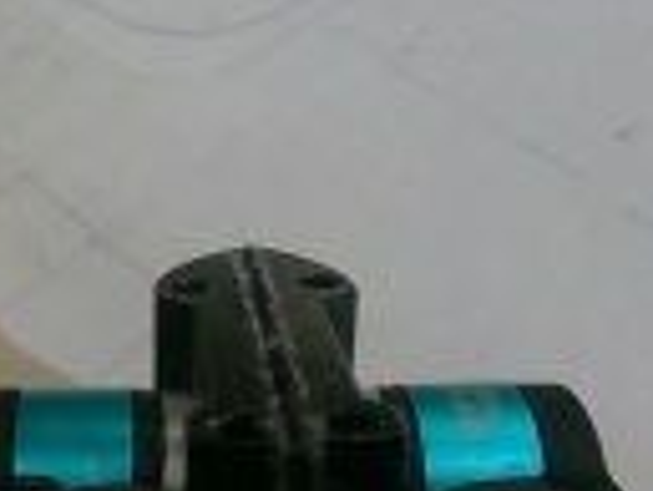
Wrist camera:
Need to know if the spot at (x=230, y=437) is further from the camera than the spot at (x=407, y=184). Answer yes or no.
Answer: no
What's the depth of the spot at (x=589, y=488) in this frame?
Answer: ~3 inches
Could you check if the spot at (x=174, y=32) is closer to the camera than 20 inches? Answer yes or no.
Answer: yes
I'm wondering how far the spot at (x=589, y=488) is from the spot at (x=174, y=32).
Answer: ~5 inches
